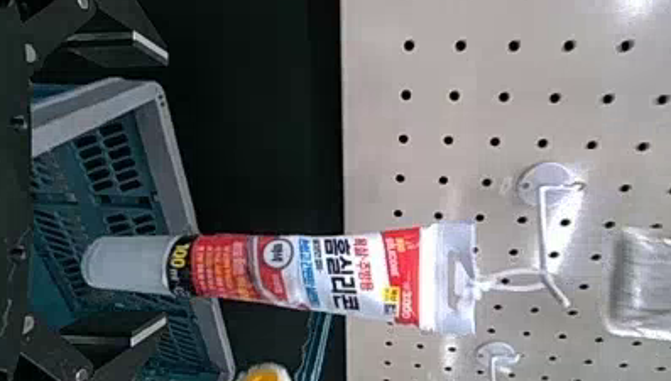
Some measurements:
nearest to cam (the red-and-white tube @ x=301, y=270|the crate @ x=161, y=156) = red-and-white tube
the spot at pixel x=43, y=220 distance from lens (cm) = 29.9
depth reading for the pegboard @ x=487, y=114 (cm) = 22.4
the spot at pixel x=496, y=349 camera range (cm) = 32.1
the spot at pixel x=237, y=256 distance from lens (cm) = 17.9
